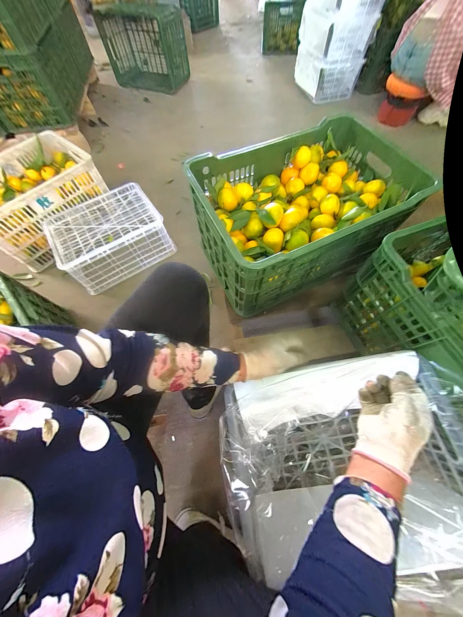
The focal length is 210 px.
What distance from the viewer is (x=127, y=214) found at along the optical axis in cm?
86.6

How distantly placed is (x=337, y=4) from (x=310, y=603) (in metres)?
2.424

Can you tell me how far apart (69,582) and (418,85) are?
85.81 inches

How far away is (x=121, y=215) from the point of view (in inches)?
34.13

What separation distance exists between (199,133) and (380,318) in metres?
1.698

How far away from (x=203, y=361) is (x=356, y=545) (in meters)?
0.269

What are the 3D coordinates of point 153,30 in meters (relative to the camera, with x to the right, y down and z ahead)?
(-0.631, -2.241, 1.672)

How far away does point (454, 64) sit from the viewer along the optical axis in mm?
1061

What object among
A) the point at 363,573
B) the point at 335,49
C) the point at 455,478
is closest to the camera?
the point at 363,573

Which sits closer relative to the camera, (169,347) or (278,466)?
(169,347)

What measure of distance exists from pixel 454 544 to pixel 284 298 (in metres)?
0.543

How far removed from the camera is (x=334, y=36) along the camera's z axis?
1342mm

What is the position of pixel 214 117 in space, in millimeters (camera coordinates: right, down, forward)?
(-120, -1356, 1473)

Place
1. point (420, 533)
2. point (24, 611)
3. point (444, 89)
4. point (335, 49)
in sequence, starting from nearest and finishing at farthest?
1. point (24, 611)
2. point (420, 533)
3. point (444, 89)
4. point (335, 49)

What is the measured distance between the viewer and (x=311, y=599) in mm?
196

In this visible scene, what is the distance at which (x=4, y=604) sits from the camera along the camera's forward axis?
110 millimetres

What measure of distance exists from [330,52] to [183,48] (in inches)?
48.25

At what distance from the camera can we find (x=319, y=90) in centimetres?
154.5

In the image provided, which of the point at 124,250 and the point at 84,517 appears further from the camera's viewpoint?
the point at 124,250

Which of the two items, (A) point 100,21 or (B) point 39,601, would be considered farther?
(A) point 100,21

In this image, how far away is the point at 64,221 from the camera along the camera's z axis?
0.861m

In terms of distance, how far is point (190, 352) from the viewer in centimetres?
34.1

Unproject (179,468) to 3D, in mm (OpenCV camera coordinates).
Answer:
(-155, 477, 617)
